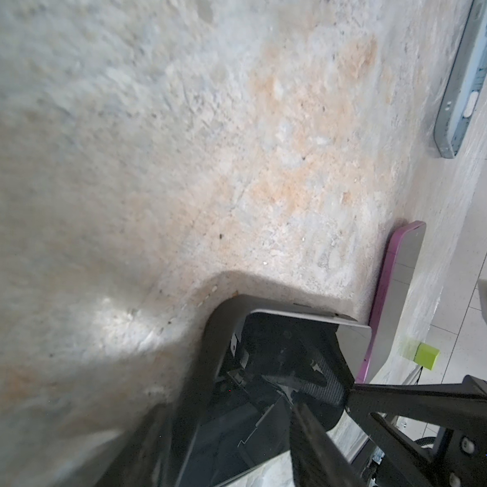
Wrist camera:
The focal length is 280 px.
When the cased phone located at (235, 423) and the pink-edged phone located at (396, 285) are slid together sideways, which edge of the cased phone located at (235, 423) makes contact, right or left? Right.
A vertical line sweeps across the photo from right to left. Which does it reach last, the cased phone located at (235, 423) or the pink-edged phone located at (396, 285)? The cased phone.
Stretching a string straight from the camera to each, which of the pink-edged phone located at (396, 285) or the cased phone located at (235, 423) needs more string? The pink-edged phone.
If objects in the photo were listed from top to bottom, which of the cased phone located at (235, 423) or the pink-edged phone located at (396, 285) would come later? The cased phone.
